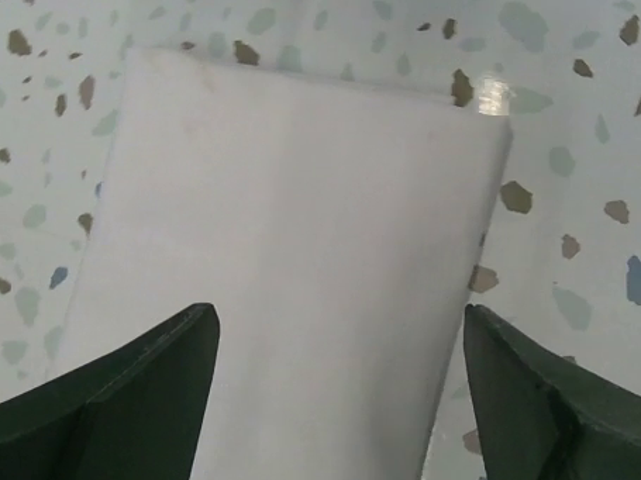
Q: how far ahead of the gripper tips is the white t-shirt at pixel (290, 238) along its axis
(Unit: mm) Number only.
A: 98
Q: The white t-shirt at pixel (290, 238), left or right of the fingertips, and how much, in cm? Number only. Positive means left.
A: +3.0
